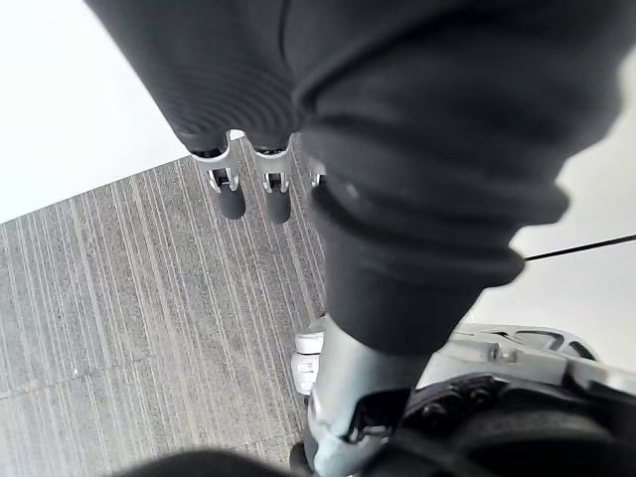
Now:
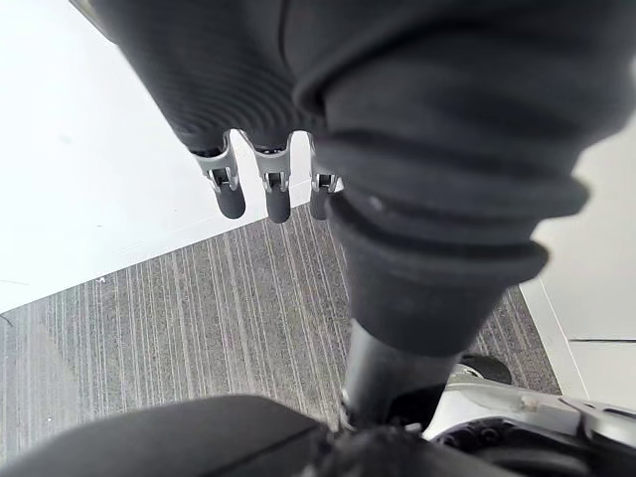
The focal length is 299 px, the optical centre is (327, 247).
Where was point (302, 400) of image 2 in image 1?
[227, 348]
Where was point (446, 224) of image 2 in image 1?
on the gripper
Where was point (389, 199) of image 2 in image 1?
on the gripper
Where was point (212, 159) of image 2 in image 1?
on the gripper
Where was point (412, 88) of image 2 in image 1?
on the gripper
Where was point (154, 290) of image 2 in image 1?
[52, 243]
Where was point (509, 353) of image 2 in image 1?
hidden
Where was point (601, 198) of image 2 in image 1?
hidden
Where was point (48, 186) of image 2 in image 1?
out of view
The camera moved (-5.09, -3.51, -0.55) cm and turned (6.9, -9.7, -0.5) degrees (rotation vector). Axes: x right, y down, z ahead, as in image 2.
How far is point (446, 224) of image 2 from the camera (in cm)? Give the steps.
In image 1: it moves with the camera, so can't triangulate
Depth ~ 6.2 cm
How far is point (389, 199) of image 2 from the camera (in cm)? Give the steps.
In image 1: it moves with the camera, so can't triangulate
Depth ~ 6.4 cm
